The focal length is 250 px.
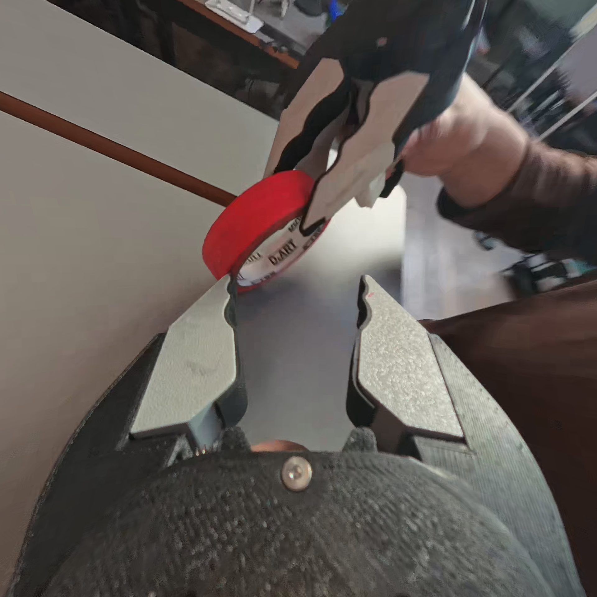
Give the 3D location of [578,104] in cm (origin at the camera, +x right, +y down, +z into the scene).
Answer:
(284.3, -196.6, 254.3)

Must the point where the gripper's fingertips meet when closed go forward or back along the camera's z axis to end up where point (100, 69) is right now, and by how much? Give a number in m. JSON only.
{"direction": "forward", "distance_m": 0.115}

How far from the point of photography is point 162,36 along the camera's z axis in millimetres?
1444

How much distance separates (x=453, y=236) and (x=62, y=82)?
2.63m

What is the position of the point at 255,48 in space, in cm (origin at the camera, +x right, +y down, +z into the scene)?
(-20.4, -117.9, 118.4)

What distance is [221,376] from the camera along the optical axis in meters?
0.07

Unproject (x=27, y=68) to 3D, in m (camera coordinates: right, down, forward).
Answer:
(-0.255, -0.217, 0.236)

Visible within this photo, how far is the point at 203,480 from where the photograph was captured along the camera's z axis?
0.160 ft

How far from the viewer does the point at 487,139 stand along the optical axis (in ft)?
0.72

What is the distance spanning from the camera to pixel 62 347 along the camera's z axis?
158mm

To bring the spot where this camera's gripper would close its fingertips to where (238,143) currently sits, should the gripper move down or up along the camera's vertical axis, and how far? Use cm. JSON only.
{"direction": "up", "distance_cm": 16.6}

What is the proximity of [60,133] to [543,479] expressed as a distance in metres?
0.37

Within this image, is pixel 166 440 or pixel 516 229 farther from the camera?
pixel 516 229

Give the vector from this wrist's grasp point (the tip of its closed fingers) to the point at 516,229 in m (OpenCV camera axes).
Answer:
(0.254, -0.065, 0.139)

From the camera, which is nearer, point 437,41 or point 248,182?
point 437,41

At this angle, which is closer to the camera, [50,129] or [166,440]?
[166,440]

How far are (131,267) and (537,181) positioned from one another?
0.38 metres

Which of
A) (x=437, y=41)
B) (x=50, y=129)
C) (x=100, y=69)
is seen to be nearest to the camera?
(x=437, y=41)

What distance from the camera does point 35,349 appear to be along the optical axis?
15.3 cm

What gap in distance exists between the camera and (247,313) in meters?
0.21

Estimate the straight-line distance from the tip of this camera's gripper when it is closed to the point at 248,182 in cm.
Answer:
17.4

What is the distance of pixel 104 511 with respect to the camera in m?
0.05

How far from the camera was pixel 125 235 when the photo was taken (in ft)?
0.67

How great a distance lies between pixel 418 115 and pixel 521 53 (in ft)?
20.46

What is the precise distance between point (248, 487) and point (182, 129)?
0.34 meters

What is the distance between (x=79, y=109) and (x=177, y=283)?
20.3 centimetres

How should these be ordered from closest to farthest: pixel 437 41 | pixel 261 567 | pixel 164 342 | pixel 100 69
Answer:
pixel 261 567, pixel 164 342, pixel 437 41, pixel 100 69
